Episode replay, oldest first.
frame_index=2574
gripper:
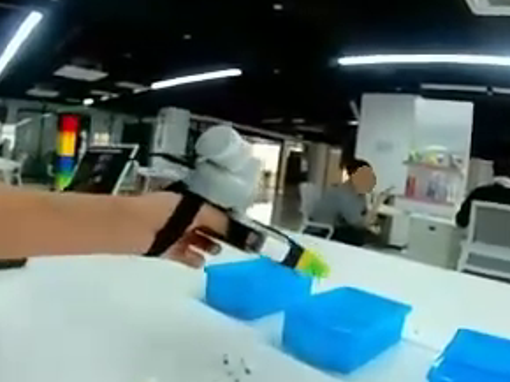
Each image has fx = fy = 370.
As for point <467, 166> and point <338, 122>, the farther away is point <338, 122>.
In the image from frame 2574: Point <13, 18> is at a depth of 3.4 m.
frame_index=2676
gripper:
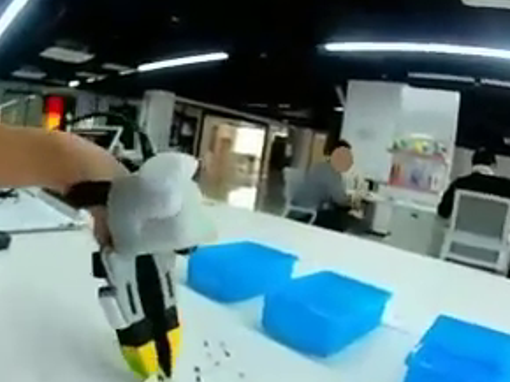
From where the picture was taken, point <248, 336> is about 0.4 m away.
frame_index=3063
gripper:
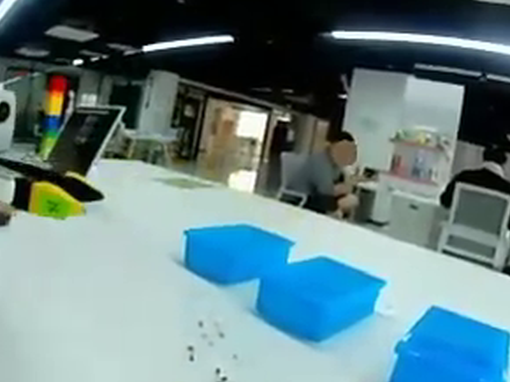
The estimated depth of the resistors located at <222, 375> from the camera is 0.3 m.
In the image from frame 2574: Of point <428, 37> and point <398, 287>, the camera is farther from point <428, 37>.
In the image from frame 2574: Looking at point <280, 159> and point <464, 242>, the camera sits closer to point <464, 242>.
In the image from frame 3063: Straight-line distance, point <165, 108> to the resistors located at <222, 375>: 4.6 m.
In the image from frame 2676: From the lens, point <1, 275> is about 0.5 m away.
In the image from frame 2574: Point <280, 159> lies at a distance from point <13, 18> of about 3.8 m.
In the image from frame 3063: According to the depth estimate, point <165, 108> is 4.6 m from the camera.
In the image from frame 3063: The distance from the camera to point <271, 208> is 1.2 m.
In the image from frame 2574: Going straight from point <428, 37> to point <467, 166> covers 1.4 m.
